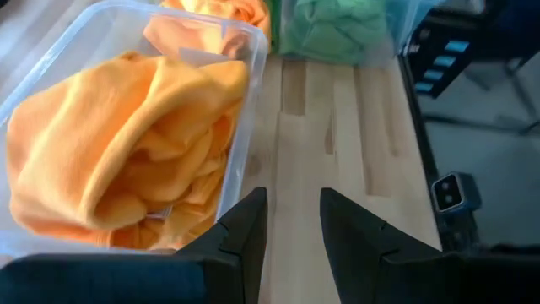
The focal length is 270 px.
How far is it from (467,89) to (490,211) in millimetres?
888

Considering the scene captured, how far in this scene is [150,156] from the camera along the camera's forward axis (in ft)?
0.662

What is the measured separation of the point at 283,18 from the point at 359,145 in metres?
0.239

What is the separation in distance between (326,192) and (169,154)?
14.2 centimetres

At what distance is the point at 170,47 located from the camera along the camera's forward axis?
0.311m

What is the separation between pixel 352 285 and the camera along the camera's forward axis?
7.5 centimetres

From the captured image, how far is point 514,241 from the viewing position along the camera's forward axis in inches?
50.74

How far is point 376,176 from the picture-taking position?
15.42 inches

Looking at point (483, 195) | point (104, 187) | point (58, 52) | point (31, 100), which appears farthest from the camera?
point (483, 195)

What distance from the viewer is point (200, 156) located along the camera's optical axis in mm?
228

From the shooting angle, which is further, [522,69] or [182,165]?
[522,69]

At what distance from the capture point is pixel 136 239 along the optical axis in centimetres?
21.6

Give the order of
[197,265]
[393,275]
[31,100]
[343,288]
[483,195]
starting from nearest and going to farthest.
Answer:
1. [197,265]
2. [393,275]
3. [343,288]
4. [31,100]
5. [483,195]

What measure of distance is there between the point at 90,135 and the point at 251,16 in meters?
0.357

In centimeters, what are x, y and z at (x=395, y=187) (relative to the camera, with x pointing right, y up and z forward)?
(17.5, -4.7, 38.6)

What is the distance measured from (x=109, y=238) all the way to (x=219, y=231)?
0.154 metres

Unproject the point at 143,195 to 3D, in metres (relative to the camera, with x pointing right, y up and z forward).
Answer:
(-0.103, -0.033, 0.217)

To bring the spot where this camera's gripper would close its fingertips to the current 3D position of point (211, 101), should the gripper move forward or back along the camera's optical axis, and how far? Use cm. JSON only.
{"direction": "forward", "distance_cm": 10.2}

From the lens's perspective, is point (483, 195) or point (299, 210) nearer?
point (299, 210)

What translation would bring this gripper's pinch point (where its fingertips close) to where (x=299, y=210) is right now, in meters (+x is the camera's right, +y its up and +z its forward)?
(0.026, -0.053, 0.241)

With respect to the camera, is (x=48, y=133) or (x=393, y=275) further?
(x=48, y=133)

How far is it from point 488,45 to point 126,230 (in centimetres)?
79.8

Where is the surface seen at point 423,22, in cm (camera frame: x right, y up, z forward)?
(33.4, 28.9, 59.4)

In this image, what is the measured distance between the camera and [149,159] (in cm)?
20.6

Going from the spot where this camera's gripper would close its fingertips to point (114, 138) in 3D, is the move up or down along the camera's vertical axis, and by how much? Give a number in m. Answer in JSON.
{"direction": "up", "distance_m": 0.029}

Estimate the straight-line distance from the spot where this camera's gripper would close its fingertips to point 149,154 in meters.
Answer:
0.135

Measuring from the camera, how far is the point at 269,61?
485 mm
